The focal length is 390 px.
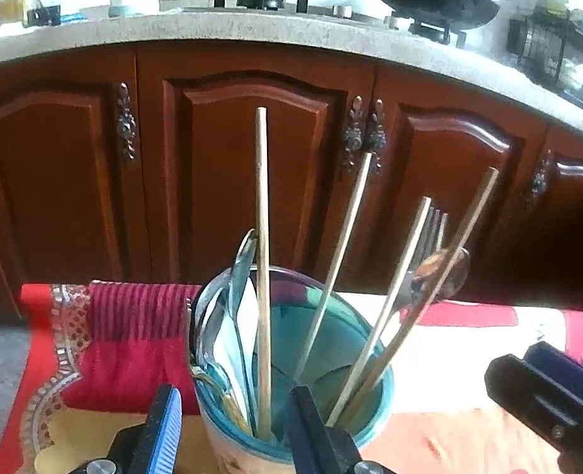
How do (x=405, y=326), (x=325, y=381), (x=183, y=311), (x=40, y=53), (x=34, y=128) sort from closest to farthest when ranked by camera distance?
(x=405, y=326) < (x=325, y=381) < (x=183, y=311) < (x=40, y=53) < (x=34, y=128)

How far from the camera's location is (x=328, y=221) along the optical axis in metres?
0.777

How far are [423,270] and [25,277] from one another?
3.009 feet

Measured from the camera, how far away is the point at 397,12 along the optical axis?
804 mm

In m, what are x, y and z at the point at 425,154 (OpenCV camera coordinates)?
(0.259, -0.164, 0.706)

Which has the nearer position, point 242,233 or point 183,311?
point 183,311

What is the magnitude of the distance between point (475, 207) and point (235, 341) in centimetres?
15.5

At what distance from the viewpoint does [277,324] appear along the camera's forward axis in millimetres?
253

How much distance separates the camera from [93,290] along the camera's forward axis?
0.328 metres

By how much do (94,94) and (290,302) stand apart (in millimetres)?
560

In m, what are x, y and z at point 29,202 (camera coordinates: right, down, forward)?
(-0.540, -0.096, 0.681)

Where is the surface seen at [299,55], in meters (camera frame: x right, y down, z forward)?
(0.023, -0.301, 0.593)

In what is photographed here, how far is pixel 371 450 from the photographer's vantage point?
28.7cm

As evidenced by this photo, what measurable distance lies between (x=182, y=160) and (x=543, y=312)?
61.8cm

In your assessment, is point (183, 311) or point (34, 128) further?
point (34, 128)

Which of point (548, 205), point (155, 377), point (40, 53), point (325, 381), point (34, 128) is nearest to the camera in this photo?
point (325, 381)

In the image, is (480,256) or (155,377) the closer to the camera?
(155,377)

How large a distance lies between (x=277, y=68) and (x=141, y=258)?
47.9 cm

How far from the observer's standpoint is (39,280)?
2.599ft

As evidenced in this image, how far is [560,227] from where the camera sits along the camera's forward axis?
0.804 meters

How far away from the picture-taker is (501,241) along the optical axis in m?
0.822

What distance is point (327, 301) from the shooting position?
0.248m

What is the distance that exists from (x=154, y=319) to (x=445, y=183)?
629 millimetres
